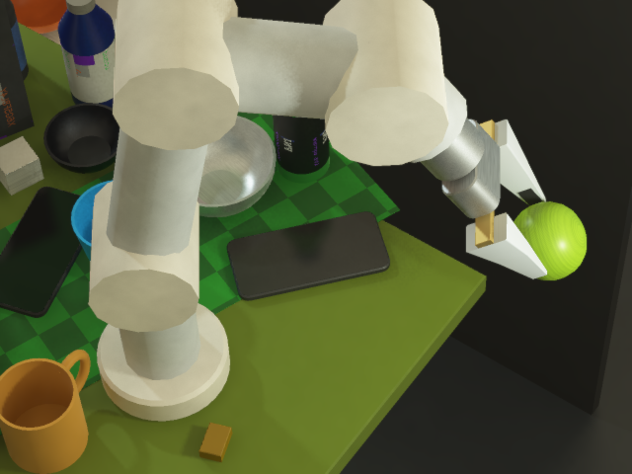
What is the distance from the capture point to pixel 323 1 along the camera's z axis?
223.7cm

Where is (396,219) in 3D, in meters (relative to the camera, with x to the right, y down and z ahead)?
(0.112, -0.024, 2.489)

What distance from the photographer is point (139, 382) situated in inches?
67.77

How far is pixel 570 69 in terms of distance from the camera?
6.685 ft

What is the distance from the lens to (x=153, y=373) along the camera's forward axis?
1.713 metres

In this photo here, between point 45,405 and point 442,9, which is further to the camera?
point 442,9

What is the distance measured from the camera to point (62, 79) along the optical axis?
200.7cm

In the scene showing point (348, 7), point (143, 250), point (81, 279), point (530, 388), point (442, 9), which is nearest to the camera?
point (348, 7)

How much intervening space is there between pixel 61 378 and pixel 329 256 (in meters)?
0.311

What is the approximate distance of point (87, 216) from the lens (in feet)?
5.941

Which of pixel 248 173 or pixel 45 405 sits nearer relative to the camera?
pixel 45 405

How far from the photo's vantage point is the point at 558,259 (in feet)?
5.236

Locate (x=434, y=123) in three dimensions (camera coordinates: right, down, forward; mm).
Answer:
(93, -90, 1422)

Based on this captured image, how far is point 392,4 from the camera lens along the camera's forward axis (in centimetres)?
143.7

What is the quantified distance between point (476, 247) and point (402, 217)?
3.099ft

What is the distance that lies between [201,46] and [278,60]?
0.066 m

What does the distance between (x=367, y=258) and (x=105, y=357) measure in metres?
0.290

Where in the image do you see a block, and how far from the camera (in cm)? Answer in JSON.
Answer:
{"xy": [215, 442], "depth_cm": 170.5}
